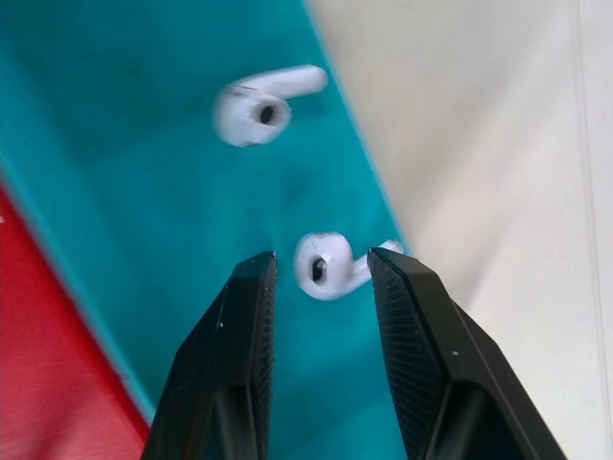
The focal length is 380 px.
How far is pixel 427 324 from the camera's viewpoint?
0.064 m

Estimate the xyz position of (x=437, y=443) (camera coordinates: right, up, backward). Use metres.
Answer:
(0.023, -0.036, -0.062)

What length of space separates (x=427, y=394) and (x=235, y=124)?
95 mm

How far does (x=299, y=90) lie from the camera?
13.1 cm

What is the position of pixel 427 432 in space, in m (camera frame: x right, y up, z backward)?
(0.021, -0.034, -0.063)

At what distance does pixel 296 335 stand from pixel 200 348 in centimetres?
6.6

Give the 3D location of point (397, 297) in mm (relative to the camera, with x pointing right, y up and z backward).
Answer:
(20, -14, -78)

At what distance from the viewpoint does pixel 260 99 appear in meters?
0.122

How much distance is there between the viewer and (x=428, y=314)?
0.216ft

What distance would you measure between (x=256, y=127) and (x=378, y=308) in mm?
69

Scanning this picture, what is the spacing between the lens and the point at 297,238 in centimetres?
13.3

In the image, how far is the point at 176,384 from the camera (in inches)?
2.35

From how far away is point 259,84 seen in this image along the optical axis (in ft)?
0.406

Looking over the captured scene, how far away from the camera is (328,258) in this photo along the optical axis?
5.04 inches

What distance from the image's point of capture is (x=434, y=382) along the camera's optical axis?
61 mm

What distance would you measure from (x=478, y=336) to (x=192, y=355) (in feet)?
0.162
